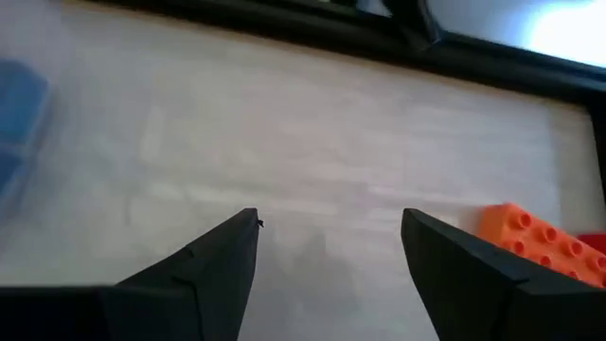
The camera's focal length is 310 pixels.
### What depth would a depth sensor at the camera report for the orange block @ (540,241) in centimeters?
~16.4 cm

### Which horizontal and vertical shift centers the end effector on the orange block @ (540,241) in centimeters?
right: 11.8 cm; down: 3.8 cm

